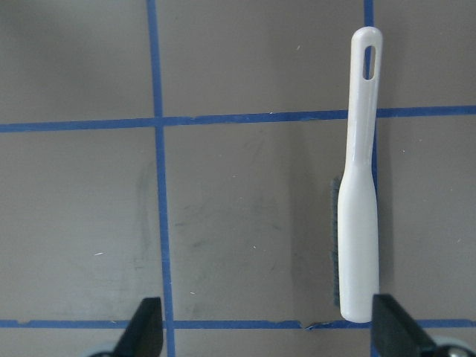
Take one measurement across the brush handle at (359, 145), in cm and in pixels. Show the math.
Physical size ≈ 28.1 cm
Endpoints: (357, 322), (361, 28)
Size in pixels = √((361 - 357)² + (322 - 28)²) = 294 px
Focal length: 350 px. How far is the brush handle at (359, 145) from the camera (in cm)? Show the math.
Distance = focal length · physical size / size in pixels = 350 · 28.1 / 294 = 33.5 cm
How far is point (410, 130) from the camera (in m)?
0.374
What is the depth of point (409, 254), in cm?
38.3
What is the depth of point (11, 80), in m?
0.399
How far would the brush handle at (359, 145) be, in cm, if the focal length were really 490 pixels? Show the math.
Distance = focal length · physical size / size in pixels = 490 · 28.1 / 294 = 46.8 cm
